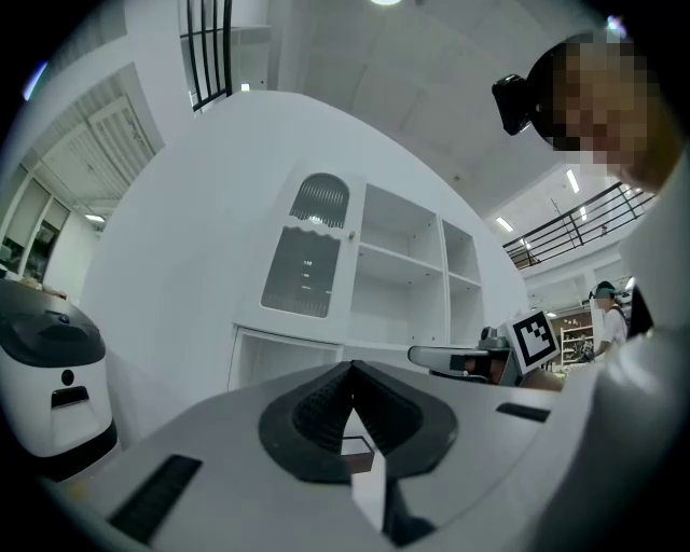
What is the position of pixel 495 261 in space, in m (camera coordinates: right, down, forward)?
(1.456, -0.154, 1.270)

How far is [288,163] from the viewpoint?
830 mm

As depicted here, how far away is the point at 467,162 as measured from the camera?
3233mm

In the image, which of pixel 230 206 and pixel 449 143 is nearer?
pixel 230 206

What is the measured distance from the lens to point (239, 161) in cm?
74.0

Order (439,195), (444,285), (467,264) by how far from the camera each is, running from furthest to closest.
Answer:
(439,195), (467,264), (444,285)

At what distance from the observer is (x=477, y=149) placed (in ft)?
9.376

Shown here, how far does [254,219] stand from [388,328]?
80.0cm

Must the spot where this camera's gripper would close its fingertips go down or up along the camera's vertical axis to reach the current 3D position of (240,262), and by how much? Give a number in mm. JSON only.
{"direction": "up", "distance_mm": 113}

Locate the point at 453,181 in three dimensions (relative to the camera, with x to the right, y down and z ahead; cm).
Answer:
(305.0, -274.8, 379.7)

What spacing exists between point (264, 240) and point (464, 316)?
3.073 feet

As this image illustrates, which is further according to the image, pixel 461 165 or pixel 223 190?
pixel 461 165

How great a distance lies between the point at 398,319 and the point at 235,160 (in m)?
1.287

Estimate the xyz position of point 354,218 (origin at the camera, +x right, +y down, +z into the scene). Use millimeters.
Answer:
(24, -201, 537)

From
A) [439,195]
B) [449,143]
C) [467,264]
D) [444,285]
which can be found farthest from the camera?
[449,143]

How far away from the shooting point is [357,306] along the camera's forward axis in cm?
71.4

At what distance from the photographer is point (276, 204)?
47.2 cm

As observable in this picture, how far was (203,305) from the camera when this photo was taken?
512 mm

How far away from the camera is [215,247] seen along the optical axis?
1.910ft

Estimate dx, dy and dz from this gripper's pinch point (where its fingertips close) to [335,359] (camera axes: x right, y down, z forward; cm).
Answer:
(-3.9, 17.3, 30.8)

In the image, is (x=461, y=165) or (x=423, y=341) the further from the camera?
(x=461, y=165)

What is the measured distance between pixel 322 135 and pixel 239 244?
3.564 ft

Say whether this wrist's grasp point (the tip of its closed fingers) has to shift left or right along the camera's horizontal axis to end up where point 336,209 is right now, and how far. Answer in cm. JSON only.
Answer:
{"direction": "left", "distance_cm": 4.3}

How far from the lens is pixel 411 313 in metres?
0.756

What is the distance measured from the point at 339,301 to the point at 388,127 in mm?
4787

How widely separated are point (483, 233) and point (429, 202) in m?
0.764

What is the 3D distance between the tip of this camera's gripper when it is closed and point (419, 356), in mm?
137
